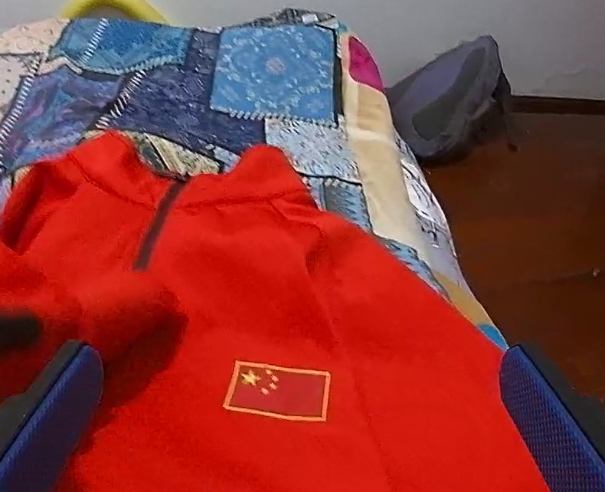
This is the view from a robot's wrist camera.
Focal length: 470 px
Give the depth of the spot at pixel x=321, y=306 relative to the camera. Give it in cm.
=> 29.3
Work out how far the spot at pixel x=123, y=233 is from the camera's viewpoint. Give it in cm.
=> 34.0
Straight-line distance, the spot at pixel x=489, y=471 to the spot at pixel x=27, y=195? Give it in cm.
=> 41.4
Estimate the true distance between the spot at pixel x=204, y=38 and the spot at pixel x=321, y=306. Give it in cm.
=> 55.7
